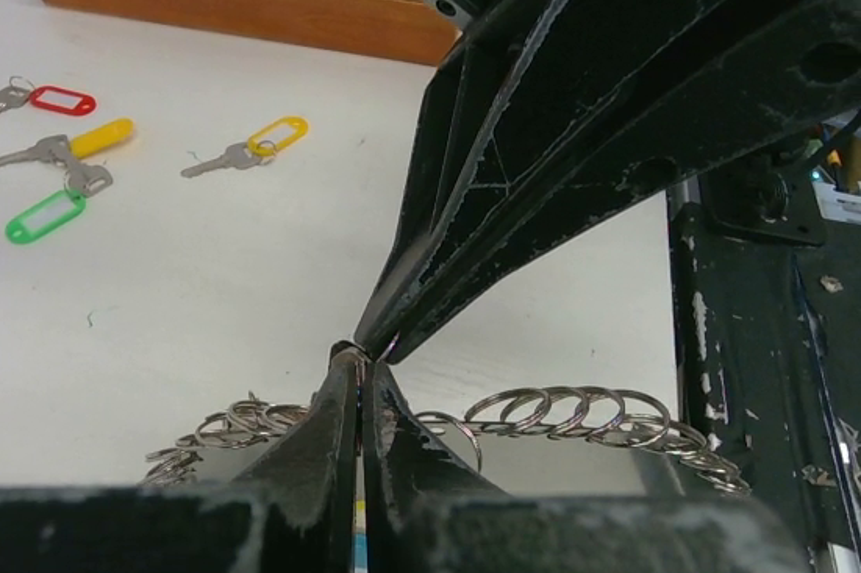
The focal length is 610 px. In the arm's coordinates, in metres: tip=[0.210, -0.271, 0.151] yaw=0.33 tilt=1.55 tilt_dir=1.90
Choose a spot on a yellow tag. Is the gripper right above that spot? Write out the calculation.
Yellow tag: at (286, 131)
Going straight down, the gripper lands at: (363, 543)
Gap right in the image ≈ -0.053 m
Gap up in the image ≈ 0.271 m
Image right, in the arm's axes = (cos(yaw), sin(yaw)) = (cos(0.33), sin(0.33)) = (0.946, 0.324)
Image up, in the arm's axes = (-sin(yaw), cos(yaw)) = (-0.324, 0.946)
Move = gap right × image right + gap up × image up = -0.053 × (0.946, 0.324) + 0.271 × (-0.324, 0.946) = (-0.138, 0.239) m
Goal = tip + move = (0.210, -0.271) + (-0.138, 0.239) = (0.072, -0.032) m
Length of the move = √((-0.138)² + 0.239²) = 0.276 m
Lined up (within 0.02 m)? 0.276 ≥ 0.02, so no
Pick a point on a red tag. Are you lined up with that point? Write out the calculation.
Red tag: at (46, 97)
Going straight down, the gripper lands at: (363, 543)
Gap right in the image ≈ -0.227 m
Gap up in the image ≈ 0.301 m
Image right, in the arm's axes = (cos(yaw), sin(yaw)) = (cos(0.33), sin(0.33)) = (0.946, 0.324)
Image up, in the arm's axes = (-sin(yaw), cos(yaw)) = (-0.324, 0.946)
Move = gap right × image right + gap up × image up = -0.227 × (0.946, 0.324) + 0.301 × (-0.324, 0.946) = (-0.312, 0.211) m
Goal = tip + move = (0.210, -0.271) + (-0.312, 0.211) = (-0.102, -0.060) m
Length of the move = √((-0.312)² + 0.211²) = 0.377 m
Lined up (within 0.02 m)? 0.377 ≥ 0.02, so no
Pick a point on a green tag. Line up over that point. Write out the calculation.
Green tag: at (64, 206)
Going straight down, the gripper lands at: (363, 543)
Gap right in the image ≈ -0.180 m
Gap up in the image ≈ 0.192 m
Image right, in the arm's axes = (cos(yaw), sin(yaw)) = (cos(0.33), sin(0.33)) = (0.946, 0.324)
Image up, in the arm's axes = (-sin(yaw), cos(yaw)) = (-0.324, 0.946)
Move = gap right × image right + gap up × image up = -0.180 × (0.946, 0.324) + 0.192 × (-0.324, 0.946) = (-0.232, 0.123) m
Goal = tip + move = (0.210, -0.271) + (-0.232, 0.123) = (-0.022, -0.148) m
Length of the move = √((-0.232)² + 0.123²) = 0.263 m
Already lined up (within 0.02 m)? 0.263 ≥ 0.02, so no
